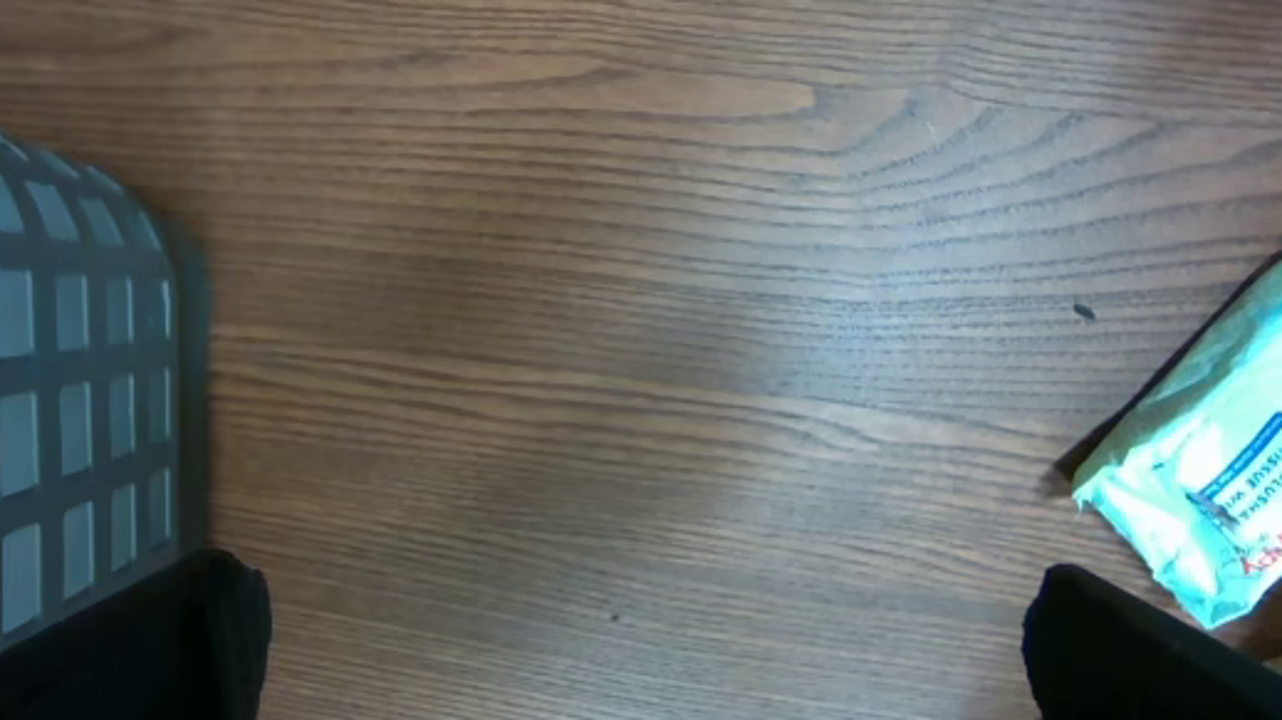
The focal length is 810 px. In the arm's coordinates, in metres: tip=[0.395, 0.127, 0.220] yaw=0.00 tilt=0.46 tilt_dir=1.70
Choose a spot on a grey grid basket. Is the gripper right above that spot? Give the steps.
Grey grid basket: pixel (11, 273)
Where the gripper would land: (673, 398)
Error right in the picture: about -0.174 m
Error up in the picture: about 0.043 m
Picture right, in the arm's axes = (cos(yaw), sin(yaw)) = (cos(0.00), sin(0.00)) = (1.000, 0.000)
Picture up, in the arm's axes = (-sin(yaw), cos(yaw)) = (0.000, 1.000)
Move = error right * picture right + error up * picture up = -0.174 * (1.000, 0.000) + 0.043 * (0.000, 1.000) = (-0.174, 0.043) m
Goal = tip + move = (0.395, 0.127) + (-0.174, 0.043) = (0.221, 0.170) m
Distance to move = sqrt((-0.174)^2 + 0.043^2) = 0.179 m
Lined up (within 0.02 m)? 0.179 >= 0.02, so no
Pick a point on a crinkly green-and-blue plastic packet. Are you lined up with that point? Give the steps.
Crinkly green-and-blue plastic packet: pixel (1243, 454)
Where the gripper would land: (673, 398)
Error right in the picture: about 0.200 m
Error up in the picture: about -0.014 m
Picture right, in the arm's axes = (cos(yaw), sin(yaw)) = (cos(0.00), sin(0.00)) = (1.000, 0.000)
Picture up, in the arm's axes = (-sin(yaw), cos(yaw)) = (0.000, 1.000)
Move = error right * picture right + error up * picture up = 0.200 * (1.000, 0.000) + (-0.014) * (0.000, 1.000) = (0.200, -0.014) m
Goal = tip + move = (0.395, 0.127) + (0.200, -0.014) = (0.595, 0.113) m
Distance to move = sqrt(0.200^2 + (-0.014)^2) = 0.200 m
Lined up (within 0.02 m)? 0.200 >= 0.02, so no
